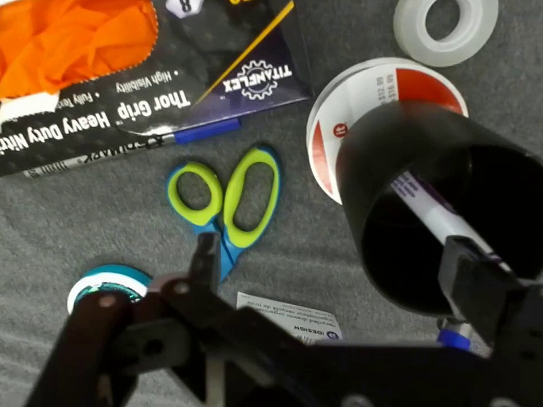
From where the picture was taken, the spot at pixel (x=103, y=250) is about 35 centimetres away.
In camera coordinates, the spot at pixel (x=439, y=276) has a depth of 17 centimetres.
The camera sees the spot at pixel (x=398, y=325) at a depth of 37 centimetres.
